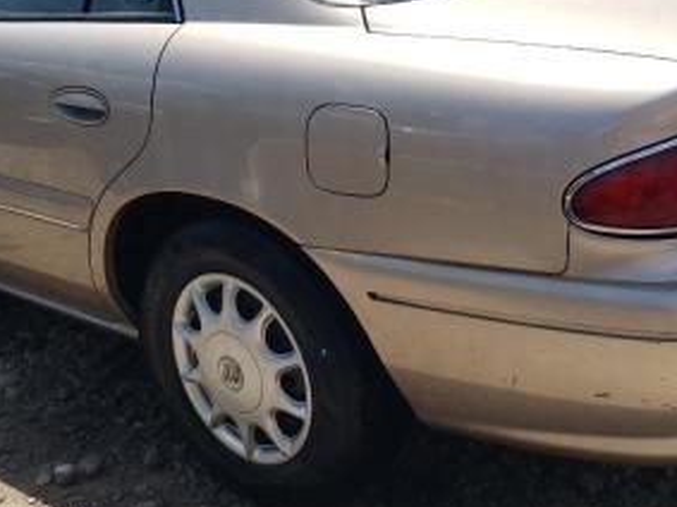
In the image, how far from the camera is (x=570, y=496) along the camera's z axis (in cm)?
300

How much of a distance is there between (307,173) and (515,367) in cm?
57

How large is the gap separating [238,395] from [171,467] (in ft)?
1.47

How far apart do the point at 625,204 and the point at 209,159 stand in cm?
94

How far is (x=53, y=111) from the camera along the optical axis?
3.05 meters

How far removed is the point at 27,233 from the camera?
3310 mm

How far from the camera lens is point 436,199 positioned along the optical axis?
7.74 ft

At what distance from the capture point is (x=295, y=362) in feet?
9.17

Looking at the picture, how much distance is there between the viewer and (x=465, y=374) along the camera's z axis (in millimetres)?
2481

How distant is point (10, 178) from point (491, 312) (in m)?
1.48

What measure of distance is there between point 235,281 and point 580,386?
841mm

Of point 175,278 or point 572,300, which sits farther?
point 175,278

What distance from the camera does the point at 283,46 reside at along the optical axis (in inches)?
102

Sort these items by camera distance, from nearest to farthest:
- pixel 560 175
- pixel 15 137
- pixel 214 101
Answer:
pixel 560 175 → pixel 214 101 → pixel 15 137

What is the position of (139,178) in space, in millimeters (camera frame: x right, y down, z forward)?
(-456, -174, 2881)

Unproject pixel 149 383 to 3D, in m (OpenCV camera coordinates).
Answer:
(-0.55, 0.38, 3.72)

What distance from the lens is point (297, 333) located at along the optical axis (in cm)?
271

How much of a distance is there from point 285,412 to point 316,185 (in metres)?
0.62

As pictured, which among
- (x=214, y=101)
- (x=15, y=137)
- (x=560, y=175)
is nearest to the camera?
(x=560, y=175)

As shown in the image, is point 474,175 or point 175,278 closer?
point 474,175

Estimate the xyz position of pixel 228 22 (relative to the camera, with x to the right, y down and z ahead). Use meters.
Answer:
(-0.24, -0.51, 2.74)

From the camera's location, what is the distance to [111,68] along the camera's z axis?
9.56 ft

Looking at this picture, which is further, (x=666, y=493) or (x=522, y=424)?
(x=666, y=493)
